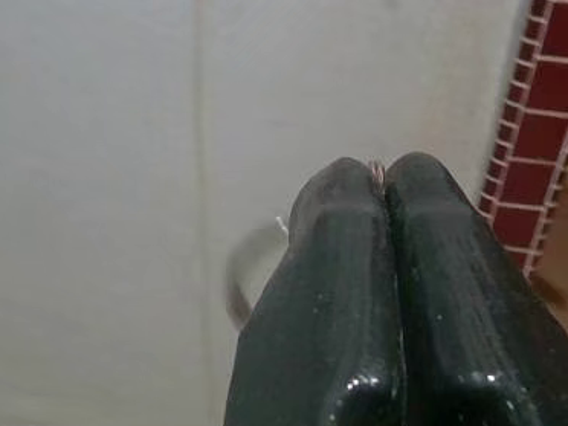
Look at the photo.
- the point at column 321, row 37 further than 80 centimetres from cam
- no
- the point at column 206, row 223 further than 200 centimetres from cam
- no
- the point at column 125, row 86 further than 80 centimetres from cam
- no
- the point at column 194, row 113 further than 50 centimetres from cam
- yes
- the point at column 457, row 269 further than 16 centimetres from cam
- no
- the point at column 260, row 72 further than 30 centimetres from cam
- yes
